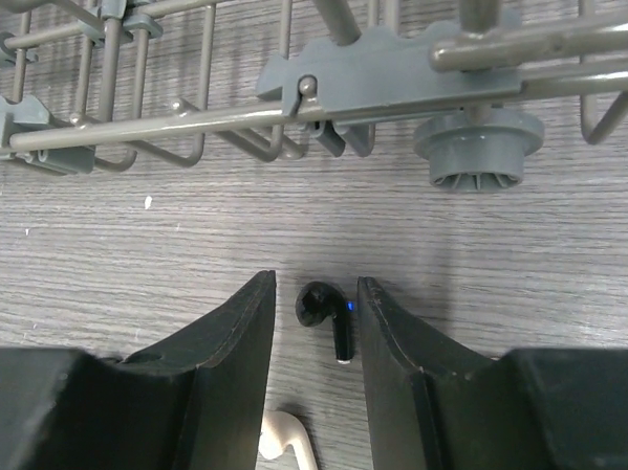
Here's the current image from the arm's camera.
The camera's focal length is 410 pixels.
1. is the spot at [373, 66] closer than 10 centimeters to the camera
yes
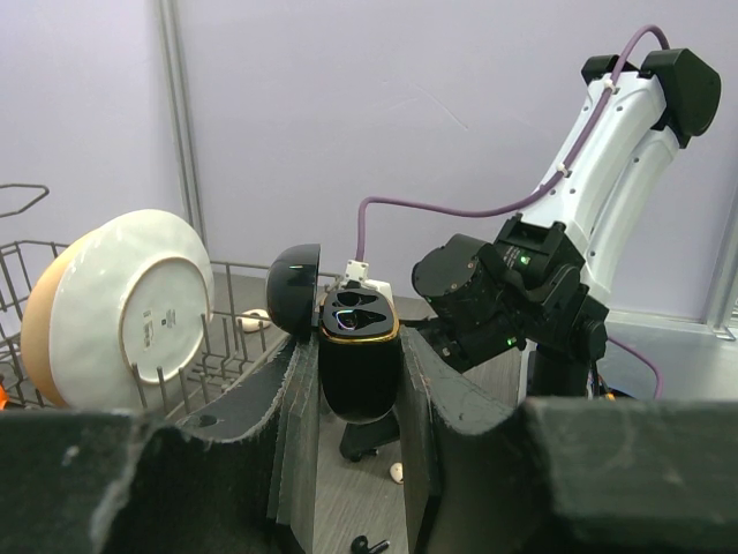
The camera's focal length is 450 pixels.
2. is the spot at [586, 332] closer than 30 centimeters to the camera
no
